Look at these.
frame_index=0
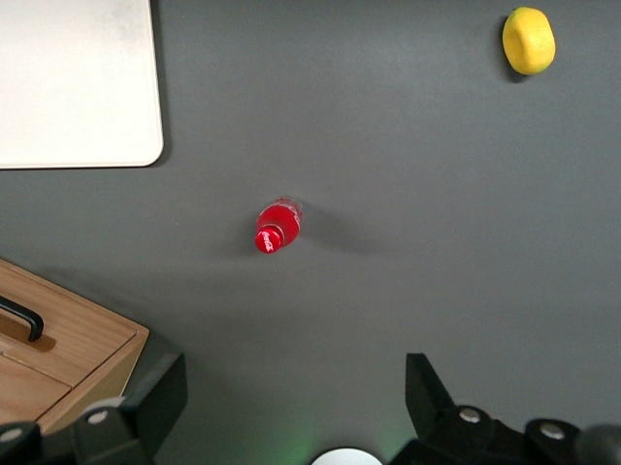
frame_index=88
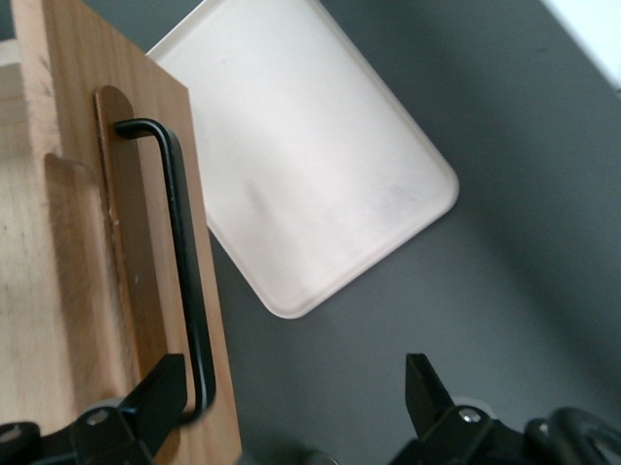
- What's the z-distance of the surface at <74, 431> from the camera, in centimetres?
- 9.0 cm.
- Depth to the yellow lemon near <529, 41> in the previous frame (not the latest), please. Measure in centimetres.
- 48.3 cm.
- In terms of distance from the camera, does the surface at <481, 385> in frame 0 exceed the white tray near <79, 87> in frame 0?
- Yep.
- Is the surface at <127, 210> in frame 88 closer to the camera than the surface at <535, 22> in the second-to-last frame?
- Yep.
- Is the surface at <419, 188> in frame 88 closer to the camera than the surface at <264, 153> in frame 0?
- Yep.
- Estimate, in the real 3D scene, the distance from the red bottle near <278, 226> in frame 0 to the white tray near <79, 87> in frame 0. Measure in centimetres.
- 38.3 cm.
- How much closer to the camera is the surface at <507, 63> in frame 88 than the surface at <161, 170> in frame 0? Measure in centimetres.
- 14.5 cm.
